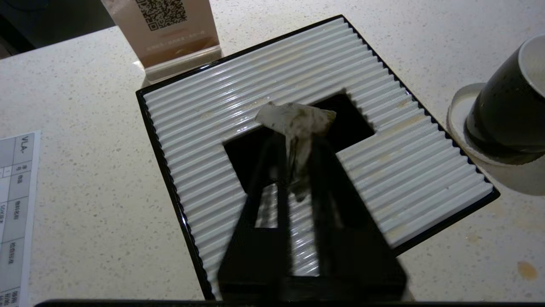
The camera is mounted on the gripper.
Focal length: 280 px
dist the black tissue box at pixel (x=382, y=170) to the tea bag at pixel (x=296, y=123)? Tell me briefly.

Looks like 4.9 cm.

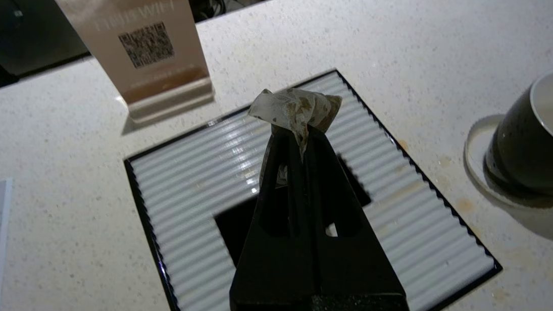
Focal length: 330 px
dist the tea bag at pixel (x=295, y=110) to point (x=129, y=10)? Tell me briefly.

Looks like 24.4 cm.

